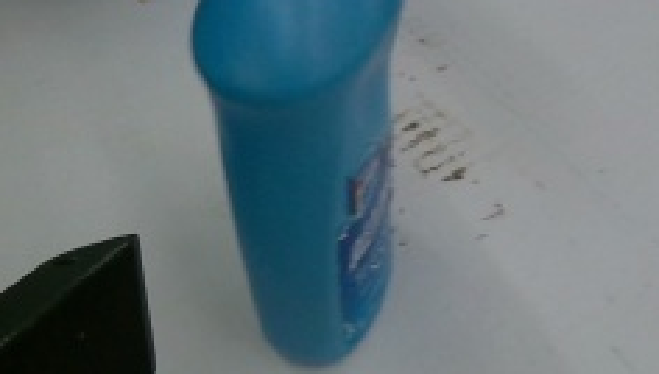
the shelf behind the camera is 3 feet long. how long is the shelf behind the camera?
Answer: the shelf behind the camera is 3 feet long.
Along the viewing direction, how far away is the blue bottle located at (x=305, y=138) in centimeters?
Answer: approx. 16.8 centimeters
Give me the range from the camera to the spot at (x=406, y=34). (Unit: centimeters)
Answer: approx. 42.6 centimeters
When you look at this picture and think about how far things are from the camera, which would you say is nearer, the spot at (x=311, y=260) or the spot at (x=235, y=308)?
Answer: the spot at (x=311, y=260)
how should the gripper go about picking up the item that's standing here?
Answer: close the jaws around the middle of its sides with a gentle, steady grip and keep it upright as it lifts.
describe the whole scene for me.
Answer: a blue plastic bottle stands on a white surface, seen from above at an angle. there are dark smudges on the surface beside it, and a black piece of the gripper shows in the lower left. the picture is a bit blurry.
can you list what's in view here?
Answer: there's a blue bottle with a label on one side, a white surface with some dark marks, and a black gripper part at the edge.
